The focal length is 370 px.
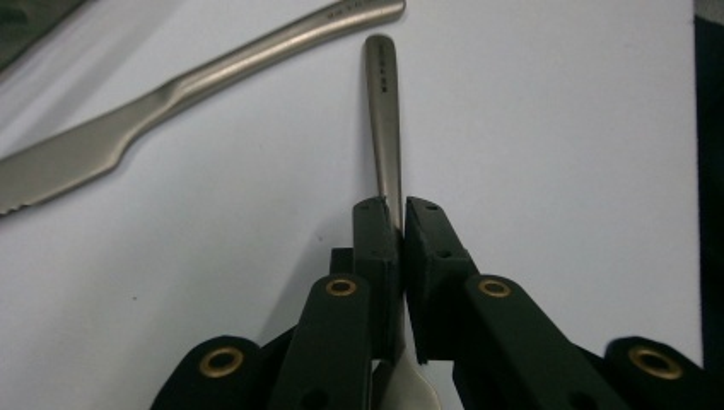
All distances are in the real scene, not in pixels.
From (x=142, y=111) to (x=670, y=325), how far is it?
19.5 cm

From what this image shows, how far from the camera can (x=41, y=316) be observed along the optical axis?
0.10 meters

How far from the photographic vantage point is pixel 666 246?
134 mm

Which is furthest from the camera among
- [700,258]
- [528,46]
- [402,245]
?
[528,46]

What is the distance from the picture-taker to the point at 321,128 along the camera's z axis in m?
0.14

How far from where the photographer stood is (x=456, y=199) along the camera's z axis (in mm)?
134

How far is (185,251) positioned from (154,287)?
0.01 meters

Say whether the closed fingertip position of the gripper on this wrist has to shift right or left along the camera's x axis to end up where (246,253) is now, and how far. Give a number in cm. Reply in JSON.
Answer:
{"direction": "left", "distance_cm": 4.7}

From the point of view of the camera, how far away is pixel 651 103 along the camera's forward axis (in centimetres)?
16.4

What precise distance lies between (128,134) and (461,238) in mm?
122

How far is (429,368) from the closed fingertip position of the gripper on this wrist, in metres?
0.04

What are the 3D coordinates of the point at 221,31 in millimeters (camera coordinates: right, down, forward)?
(-60, -74, 158)

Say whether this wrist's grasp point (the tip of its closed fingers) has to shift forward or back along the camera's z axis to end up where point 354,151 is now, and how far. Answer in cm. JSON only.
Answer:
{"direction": "forward", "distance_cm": 2.5}

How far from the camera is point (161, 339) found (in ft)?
0.35

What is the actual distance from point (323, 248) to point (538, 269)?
73 millimetres

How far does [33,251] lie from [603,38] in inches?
9.73

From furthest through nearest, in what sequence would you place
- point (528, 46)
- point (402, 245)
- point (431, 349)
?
1. point (528, 46)
2. point (402, 245)
3. point (431, 349)

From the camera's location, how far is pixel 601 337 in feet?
0.39

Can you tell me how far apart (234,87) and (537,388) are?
0.14 m

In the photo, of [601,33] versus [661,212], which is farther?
[601,33]

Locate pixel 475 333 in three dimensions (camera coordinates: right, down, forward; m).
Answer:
(0.020, 0.023, 0.065)

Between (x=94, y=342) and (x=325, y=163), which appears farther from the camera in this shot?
(x=325, y=163)

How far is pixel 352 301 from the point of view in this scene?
2.62 inches

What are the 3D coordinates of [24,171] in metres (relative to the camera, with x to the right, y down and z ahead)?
(-0.109, -0.011, 0.119)

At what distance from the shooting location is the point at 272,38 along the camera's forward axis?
15.3 cm

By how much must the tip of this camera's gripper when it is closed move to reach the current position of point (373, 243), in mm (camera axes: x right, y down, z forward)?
(-7, 1, -31)

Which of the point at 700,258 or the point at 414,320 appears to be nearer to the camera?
the point at 414,320
